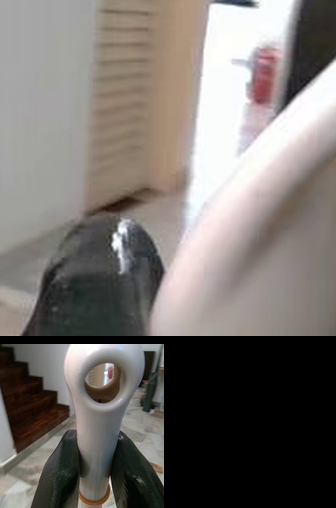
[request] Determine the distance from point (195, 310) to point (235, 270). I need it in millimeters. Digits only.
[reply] 6
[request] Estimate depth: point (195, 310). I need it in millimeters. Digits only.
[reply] 63
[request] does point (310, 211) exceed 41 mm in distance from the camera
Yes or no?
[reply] Yes
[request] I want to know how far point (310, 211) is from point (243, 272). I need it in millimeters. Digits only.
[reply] 8
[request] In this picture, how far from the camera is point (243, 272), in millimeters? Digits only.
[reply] 61
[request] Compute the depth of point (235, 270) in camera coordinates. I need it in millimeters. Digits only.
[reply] 61
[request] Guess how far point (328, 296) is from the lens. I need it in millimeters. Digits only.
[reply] 63
